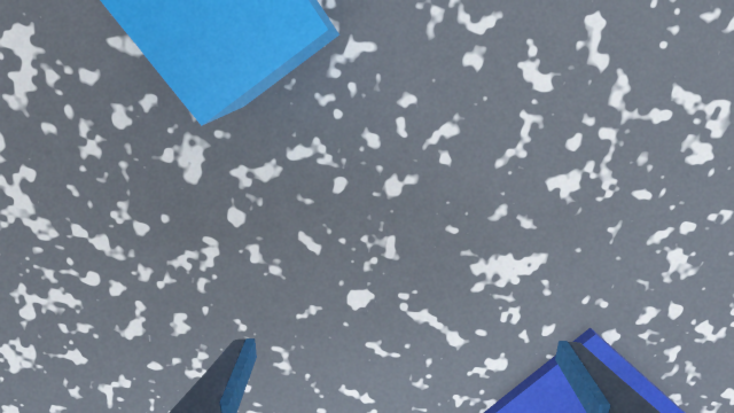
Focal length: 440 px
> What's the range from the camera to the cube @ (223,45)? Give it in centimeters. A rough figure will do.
9
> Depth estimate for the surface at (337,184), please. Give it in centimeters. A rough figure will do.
14
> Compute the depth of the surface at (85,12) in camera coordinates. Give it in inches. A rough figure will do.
5
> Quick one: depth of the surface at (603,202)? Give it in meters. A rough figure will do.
0.14
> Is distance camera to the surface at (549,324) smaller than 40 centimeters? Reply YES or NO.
YES
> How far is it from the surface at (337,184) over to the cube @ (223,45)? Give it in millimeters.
57
